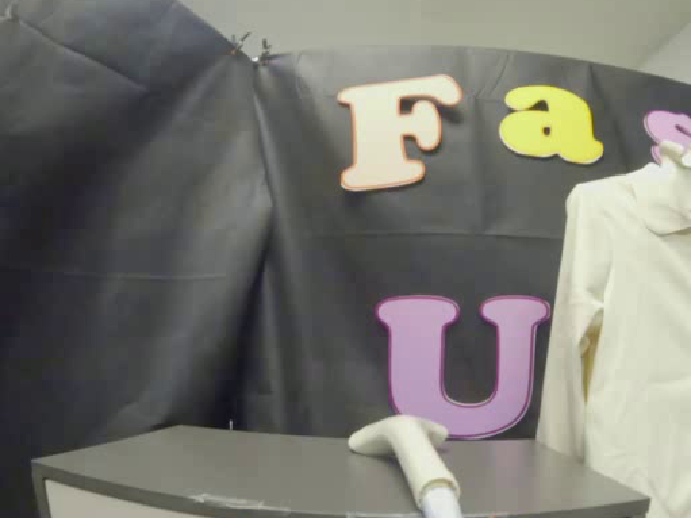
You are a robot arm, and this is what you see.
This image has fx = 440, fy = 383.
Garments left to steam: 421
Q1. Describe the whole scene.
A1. A dark, creased backdrop fills most of the view, with large pale orange, yellow and purple letters on it. A white long-sleeved garment hangs on the right. At the bottom is a grey surface with a white T-shaped tool in front of the letters.

Q2. How much farther away does the spot at pixel column 396, row 382 sit than the spot at pixel column 93, row 123?
A2. approximately 19.3 centimeters

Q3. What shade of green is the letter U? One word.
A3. Purple

Q4. If I drew a straight line from the spot at pixel column 690, row 434 to the tabletop at column 258, row 475, how long would it be?
A4. approximately 45.9 centimeters

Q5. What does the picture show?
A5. A white garment hangs in front of a dark backdrop with colourful letters, with a white T-shaped tool by a grey surface below.

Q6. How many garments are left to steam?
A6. There are 421 garments left to steam.

Q7. From this vantage point, how far off is the tabletop at column 258, row 475?
A7. approximately 33.5 centimeters

